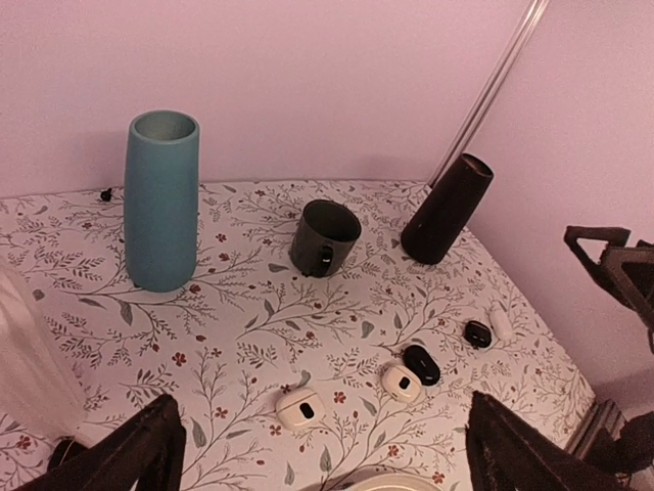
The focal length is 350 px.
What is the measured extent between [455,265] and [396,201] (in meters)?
0.204

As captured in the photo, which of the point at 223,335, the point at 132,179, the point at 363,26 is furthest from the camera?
the point at 363,26

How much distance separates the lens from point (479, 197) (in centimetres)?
55.9

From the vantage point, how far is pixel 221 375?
369 millimetres

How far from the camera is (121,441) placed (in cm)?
6.3

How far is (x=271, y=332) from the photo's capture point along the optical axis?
1.431 feet

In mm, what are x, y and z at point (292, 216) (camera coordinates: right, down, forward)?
(-56, -44, 619)

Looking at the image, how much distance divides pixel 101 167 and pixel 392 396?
0.554 meters

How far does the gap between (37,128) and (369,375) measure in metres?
0.592

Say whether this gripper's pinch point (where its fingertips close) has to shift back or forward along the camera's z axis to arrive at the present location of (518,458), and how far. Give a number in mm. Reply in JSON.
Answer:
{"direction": "back", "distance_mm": 32}

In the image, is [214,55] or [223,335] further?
[214,55]

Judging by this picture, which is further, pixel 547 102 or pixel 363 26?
pixel 547 102

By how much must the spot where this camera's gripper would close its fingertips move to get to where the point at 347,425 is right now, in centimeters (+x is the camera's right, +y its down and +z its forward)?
(2.8, 16.7, 28.3)

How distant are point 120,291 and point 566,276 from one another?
2.798 ft

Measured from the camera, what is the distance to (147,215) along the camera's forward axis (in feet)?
1.077

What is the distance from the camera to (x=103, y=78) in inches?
15.10

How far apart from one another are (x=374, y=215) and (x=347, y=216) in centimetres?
19.5

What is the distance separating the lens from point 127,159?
299 millimetres

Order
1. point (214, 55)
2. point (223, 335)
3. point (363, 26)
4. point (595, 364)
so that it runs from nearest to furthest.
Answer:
point (223, 335) → point (214, 55) → point (363, 26) → point (595, 364)

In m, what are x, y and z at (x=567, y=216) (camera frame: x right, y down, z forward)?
(0.541, -0.054, 0.647)

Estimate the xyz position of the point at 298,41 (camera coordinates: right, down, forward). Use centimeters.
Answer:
(-4.0, -31.4, 48.9)

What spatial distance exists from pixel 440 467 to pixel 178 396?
0.331m

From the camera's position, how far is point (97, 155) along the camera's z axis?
0.459 m

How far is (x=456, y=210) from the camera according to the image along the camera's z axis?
572 millimetres

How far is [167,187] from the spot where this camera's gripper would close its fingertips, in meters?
0.288

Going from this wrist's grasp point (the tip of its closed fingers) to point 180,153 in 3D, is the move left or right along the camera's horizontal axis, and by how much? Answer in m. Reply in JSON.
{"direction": "left", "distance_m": 0.135}
